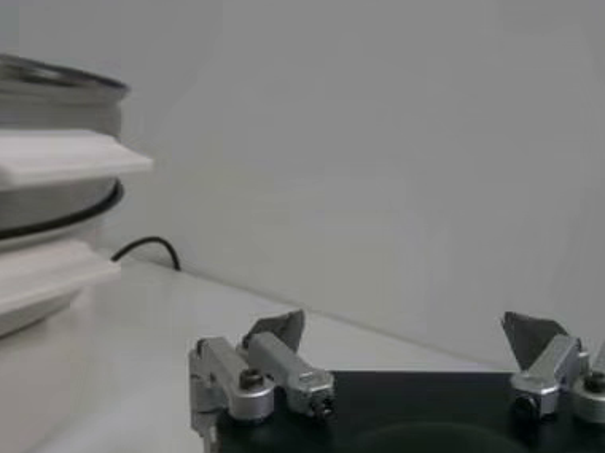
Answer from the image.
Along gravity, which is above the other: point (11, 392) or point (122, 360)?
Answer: point (11, 392)
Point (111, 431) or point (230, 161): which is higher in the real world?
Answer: point (230, 161)
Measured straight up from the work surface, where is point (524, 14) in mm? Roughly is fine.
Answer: 345
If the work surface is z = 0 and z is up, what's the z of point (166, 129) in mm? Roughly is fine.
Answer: 163
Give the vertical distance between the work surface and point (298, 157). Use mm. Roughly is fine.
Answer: 166
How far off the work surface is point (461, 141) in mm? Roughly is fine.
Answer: 219
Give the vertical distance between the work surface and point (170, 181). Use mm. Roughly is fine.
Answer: 104
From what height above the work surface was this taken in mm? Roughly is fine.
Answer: 253
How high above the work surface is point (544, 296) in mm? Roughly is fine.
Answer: 87
